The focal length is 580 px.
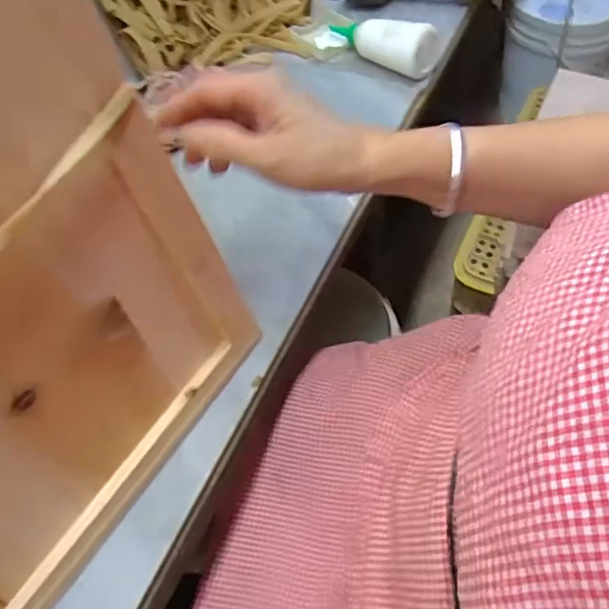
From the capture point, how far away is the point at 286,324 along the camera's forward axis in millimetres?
509

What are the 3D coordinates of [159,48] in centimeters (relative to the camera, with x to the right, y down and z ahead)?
(-17.7, -31.3, 69.6)

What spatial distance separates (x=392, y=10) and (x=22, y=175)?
0.635 m

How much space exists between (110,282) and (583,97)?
0.634m

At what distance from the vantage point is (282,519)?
1.715ft

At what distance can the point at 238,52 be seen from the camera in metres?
0.715

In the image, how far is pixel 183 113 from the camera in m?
0.373

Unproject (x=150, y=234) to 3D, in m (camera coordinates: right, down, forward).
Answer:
(-0.090, -0.044, 0.360)

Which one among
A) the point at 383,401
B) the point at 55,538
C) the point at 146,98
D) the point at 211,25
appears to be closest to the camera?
the point at 55,538

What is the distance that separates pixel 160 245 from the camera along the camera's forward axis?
0.369 meters

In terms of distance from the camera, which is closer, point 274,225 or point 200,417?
point 200,417

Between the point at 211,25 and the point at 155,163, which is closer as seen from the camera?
the point at 155,163

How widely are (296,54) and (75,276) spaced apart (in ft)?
1.611

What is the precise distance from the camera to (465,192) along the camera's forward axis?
37.4 cm

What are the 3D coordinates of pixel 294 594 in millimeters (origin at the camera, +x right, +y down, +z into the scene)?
(-2, 208, 492)

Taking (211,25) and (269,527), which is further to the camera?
(211,25)

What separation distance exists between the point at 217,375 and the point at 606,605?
0.345 m

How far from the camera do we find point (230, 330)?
0.467 m

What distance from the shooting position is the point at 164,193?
0.351m

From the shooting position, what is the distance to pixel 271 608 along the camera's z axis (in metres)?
0.493

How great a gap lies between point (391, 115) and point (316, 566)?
0.445 meters

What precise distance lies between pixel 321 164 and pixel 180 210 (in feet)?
0.296

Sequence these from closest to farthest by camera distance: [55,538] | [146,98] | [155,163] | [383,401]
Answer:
1. [155,163]
2. [55,538]
3. [383,401]
4. [146,98]
